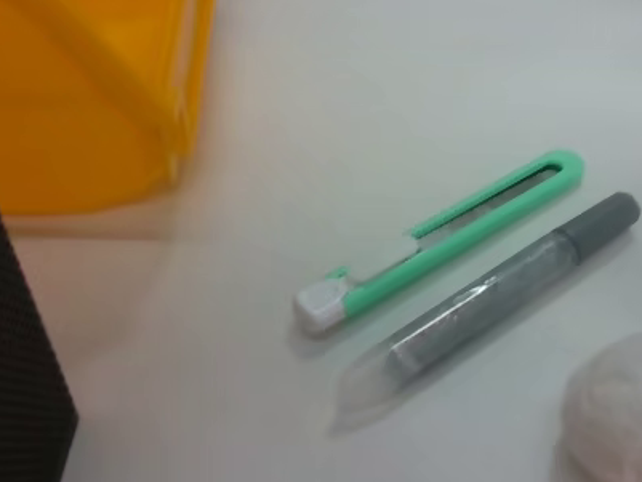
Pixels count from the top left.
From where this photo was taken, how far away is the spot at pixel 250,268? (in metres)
0.342 m

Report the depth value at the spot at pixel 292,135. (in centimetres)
38.8 cm

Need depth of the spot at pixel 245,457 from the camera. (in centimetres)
29.3 cm

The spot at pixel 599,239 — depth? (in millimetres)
337 mm

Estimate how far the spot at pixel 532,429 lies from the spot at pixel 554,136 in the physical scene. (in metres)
0.135 m

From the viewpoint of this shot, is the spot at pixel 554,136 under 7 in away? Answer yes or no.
no

